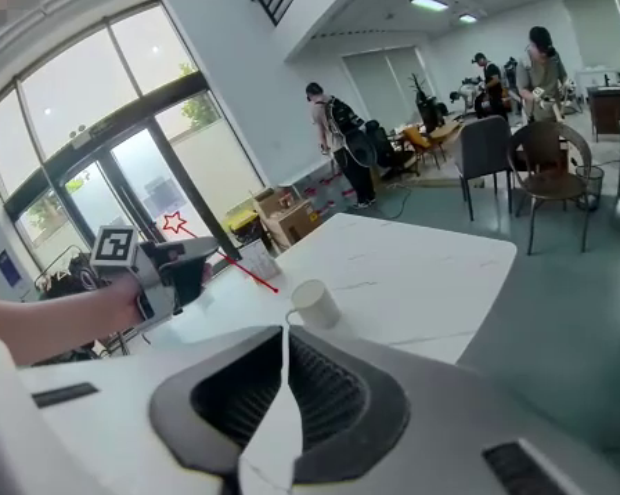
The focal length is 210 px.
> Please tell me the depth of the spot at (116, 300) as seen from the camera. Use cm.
21.8 centimetres.
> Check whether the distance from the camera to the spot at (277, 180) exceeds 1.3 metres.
Yep.
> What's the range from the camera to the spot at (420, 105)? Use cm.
375.2 centimetres.
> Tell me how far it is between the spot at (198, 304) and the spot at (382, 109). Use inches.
189.3 inches.
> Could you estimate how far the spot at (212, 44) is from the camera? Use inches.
77.3 inches.
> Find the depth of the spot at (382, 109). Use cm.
371.1 centimetres.
